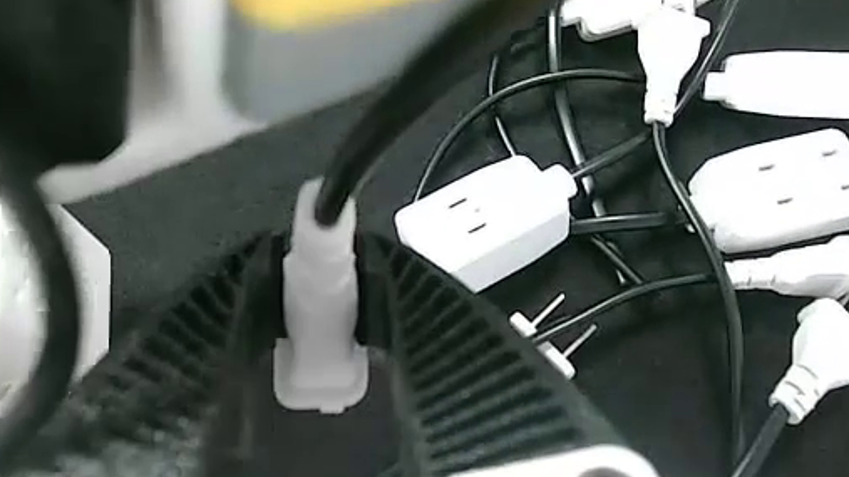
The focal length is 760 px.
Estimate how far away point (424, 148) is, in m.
0.265
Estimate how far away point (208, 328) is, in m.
0.102
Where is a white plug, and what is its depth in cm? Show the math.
Location: (317, 335)
Opposite edges: (283, 296), (357, 296)
Apparent size = 357 - 283 = 74 px
Physical size ≈ 1.2 cm
Depth = focal length * physical size / apparent size = 760 * 1.2 / 74 = 12.3 cm
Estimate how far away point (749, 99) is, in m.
0.249
